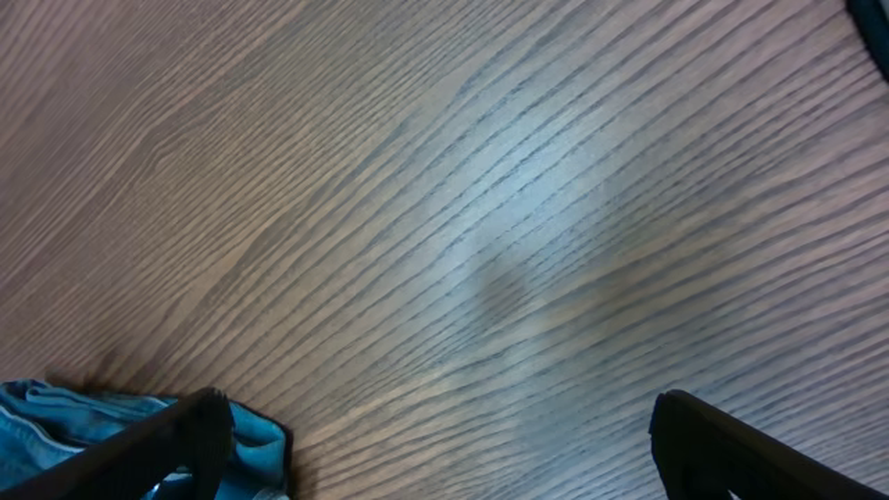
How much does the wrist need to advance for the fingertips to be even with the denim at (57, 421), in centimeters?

Roughly 14.2 cm ahead of the tips.

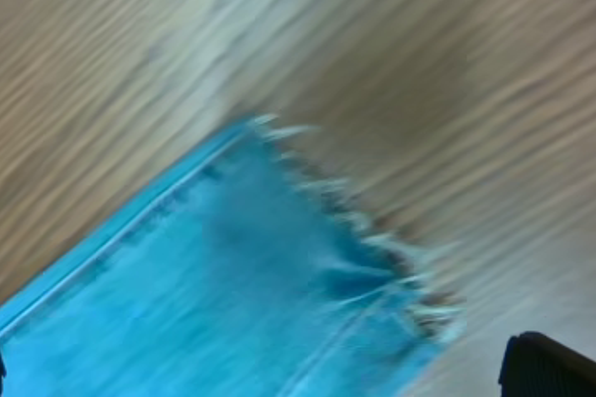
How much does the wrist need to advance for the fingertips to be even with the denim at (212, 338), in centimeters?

Roughly 15.9 cm ahead of the tips.

